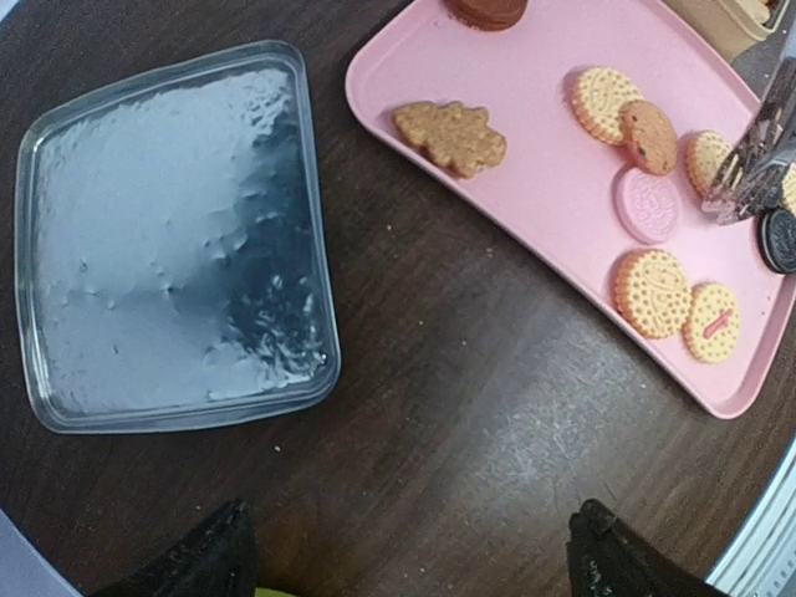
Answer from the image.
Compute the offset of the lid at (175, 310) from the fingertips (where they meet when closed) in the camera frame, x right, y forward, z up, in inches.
-4.5, 3.5, 2.1
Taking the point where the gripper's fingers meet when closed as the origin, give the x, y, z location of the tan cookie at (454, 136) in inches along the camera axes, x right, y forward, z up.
0.8, 3.6, 5.3
